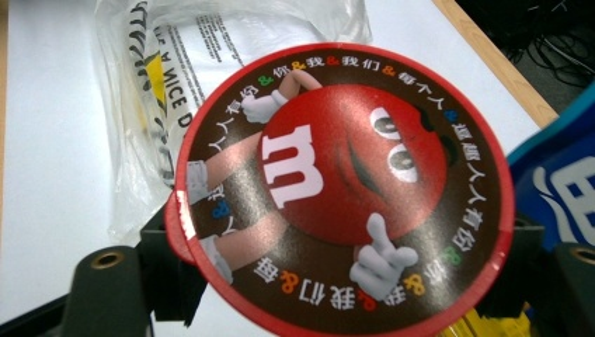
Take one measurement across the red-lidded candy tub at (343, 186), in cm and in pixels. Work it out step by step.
Actual size ≈ 5.8 cm
Opposite edges: (174, 189), (511, 189)
Apparent size = 511 − 174 = 337 px
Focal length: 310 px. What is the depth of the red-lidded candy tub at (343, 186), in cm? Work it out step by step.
Depth = focal length × actual size / apparent size = 310 × 5.8 / 337 = 5.3 cm
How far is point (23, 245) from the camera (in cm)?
22.5
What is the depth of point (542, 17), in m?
1.394
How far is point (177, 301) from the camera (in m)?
0.063
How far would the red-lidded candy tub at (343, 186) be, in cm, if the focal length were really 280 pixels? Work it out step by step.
Depth = focal length × actual size / apparent size = 280 × 5.8 / 337 = 4.8 cm
